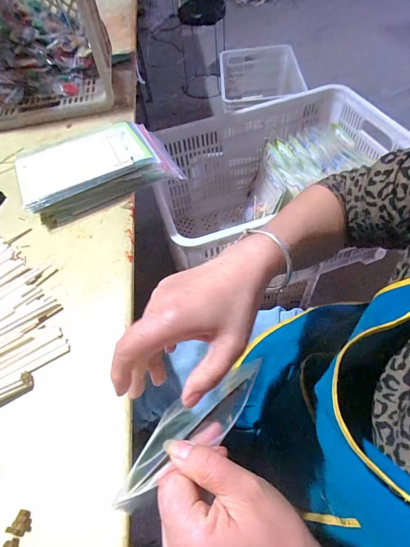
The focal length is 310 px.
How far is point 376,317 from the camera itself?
1.053 feet

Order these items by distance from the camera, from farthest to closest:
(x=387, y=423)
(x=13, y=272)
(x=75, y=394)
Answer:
(x=13, y=272) → (x=75, y=394) → (x=387, y=423)

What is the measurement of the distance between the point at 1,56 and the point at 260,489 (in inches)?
38.71

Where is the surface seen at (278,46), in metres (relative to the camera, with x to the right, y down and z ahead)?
(0.469, -1.456, 1.998)

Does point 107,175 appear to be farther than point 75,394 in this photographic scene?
Yes

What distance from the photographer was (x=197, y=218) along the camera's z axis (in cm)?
105.6

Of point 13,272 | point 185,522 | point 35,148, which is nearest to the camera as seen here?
point 185,522

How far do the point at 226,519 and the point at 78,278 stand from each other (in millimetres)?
353

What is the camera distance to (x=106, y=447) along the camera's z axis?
32.3 centimetres

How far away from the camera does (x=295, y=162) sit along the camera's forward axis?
0.88 metres

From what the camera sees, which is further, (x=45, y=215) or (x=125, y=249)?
(x=45, y=215)

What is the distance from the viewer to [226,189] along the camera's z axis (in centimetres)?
107.6

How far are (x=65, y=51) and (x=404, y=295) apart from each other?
864 mm

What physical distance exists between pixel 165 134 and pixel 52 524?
80.4 cm

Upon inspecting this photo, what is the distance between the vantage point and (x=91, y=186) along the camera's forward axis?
50.2cm

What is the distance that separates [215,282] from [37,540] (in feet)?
0.94

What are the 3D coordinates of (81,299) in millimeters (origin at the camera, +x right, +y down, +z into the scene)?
(-169, 36, 425)

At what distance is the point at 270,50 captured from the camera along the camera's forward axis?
6.437 feet

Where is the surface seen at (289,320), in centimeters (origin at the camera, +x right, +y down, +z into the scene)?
(13.0, 7.2, 47.5)

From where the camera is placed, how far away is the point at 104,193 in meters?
0.52

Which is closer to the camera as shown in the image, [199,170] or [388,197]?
[388,197]

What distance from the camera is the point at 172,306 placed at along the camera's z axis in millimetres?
228

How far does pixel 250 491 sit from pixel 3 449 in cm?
28.3
